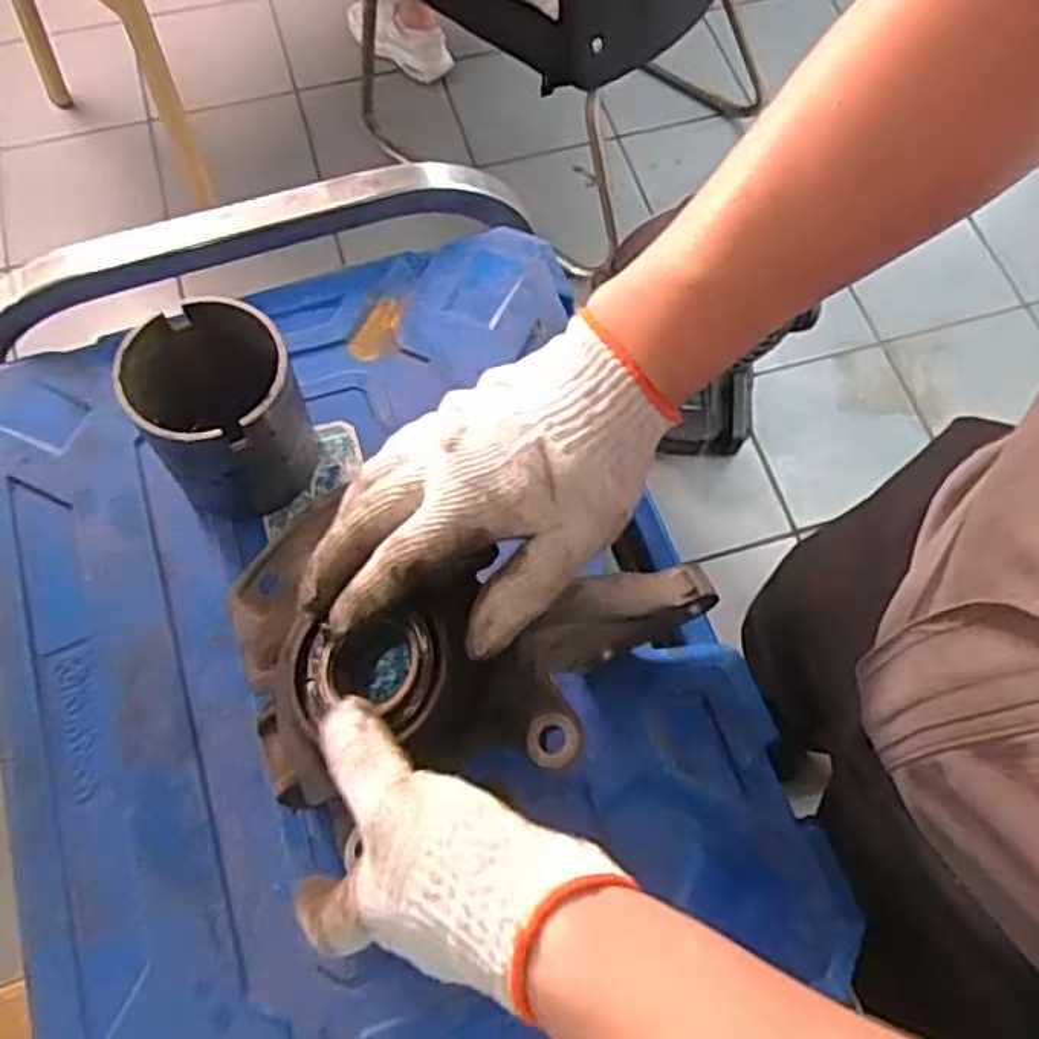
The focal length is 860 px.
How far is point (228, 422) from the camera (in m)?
0.445
